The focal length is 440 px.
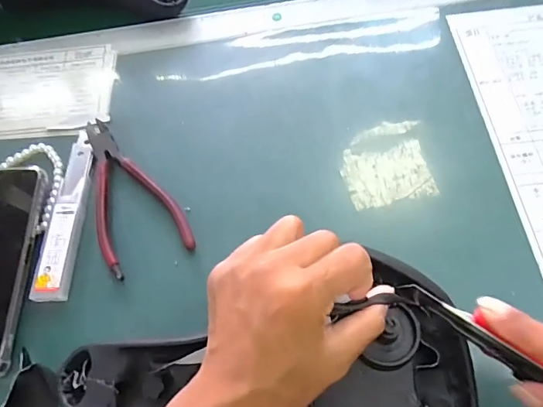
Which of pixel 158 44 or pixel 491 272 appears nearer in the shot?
pixel 491 272

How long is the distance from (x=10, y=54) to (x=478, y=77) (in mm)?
479

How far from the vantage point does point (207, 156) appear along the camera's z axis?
39.6 centimetres

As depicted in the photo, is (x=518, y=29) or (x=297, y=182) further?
(x=518, y=29)

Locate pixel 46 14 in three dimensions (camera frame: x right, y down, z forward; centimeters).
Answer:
(-27.1, -22.8, 53.1)

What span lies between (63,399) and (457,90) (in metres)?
0.40

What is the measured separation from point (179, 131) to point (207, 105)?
0.04 metres

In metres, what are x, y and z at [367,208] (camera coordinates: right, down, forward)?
(0.081, 0.004, 0.370)

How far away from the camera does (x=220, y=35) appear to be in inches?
18.14

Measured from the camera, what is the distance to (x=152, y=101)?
0.43 m

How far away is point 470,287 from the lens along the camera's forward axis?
0.33m

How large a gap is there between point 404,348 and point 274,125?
23.2 centimetres

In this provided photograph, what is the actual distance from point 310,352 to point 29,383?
8.27 inches

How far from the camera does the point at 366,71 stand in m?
0.42

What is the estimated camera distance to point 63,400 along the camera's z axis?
275mm

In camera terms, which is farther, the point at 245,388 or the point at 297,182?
the point at 297,182

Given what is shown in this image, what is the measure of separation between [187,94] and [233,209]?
13.4 cm

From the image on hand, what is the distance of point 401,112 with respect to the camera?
1.319 ft

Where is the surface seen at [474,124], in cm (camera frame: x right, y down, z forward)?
(18.1, -7.0, 39.1)

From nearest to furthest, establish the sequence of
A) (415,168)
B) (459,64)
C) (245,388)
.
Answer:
1. (245,388)
2. (415,168)
3. (459,64)

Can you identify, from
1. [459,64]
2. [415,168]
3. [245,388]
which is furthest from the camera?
[459,64]

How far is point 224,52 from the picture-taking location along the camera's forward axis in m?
0.45

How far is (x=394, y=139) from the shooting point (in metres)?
0.39
